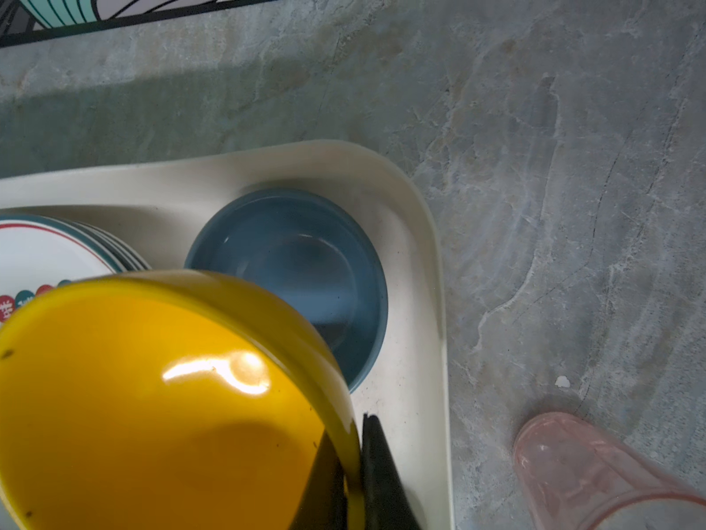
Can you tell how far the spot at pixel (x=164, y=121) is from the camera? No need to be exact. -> The spot at pixel (x=164, y=121) has a depth from the camera of 8 inches.
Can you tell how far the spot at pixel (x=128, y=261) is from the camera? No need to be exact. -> The spot at pixel (x=128, y=261) has a depth from the camera of 7 inches.
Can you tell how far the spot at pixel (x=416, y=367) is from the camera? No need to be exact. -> The spot at pixel (x=416, y=367) has a depth from the camera of 8 inches.
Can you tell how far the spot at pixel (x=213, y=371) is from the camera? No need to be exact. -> The spot at pixel (x=213, y=371) has a depth from the camera of 5 inches.
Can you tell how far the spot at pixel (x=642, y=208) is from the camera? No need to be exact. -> The spot at pixel (x=642, y=208) has a depth from the camera of 7 inches.
